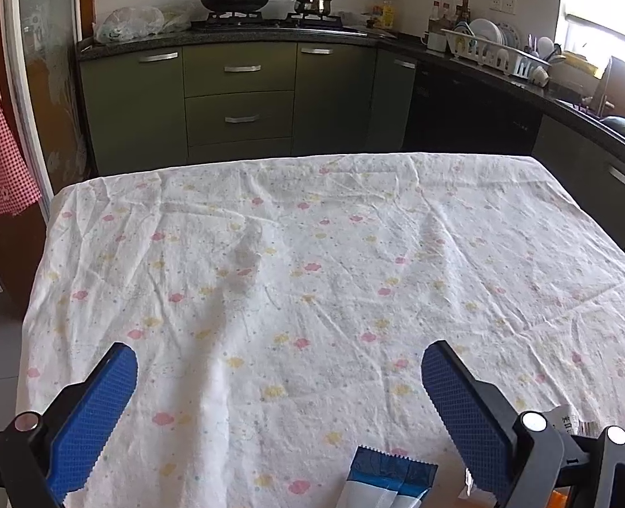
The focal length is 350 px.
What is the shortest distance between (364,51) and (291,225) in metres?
1.433

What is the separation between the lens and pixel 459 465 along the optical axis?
146 mm

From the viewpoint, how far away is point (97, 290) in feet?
0.676

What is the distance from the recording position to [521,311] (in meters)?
0.237

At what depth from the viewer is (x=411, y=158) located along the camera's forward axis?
1.207 ft

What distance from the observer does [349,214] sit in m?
0.312

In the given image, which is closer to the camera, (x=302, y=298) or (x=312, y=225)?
(x=302, y=298)

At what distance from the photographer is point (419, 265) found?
0.267m

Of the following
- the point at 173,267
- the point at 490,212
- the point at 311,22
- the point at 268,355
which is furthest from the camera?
the point at 311,22

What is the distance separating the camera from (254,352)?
19.0cm

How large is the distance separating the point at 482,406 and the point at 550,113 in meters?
1.052

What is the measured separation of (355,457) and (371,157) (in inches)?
11.36

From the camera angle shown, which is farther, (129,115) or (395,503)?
(129,115)

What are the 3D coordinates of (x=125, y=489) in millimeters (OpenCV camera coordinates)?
(-81, 109, 117)

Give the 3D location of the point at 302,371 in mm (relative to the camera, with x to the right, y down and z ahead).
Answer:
(-5, 64, 186)

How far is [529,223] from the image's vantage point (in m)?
0.343

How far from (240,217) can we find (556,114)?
38.15 inches

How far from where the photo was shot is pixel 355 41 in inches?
52.95

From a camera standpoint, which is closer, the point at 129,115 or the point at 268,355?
the point at 268,355

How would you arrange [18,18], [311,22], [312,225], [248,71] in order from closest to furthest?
[312,225] < [18,18] < [248,71] < [311,22]

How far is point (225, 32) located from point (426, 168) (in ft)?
3.848

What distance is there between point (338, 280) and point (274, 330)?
0.208 ft

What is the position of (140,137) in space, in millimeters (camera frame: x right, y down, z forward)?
(-678, -471, 1233)
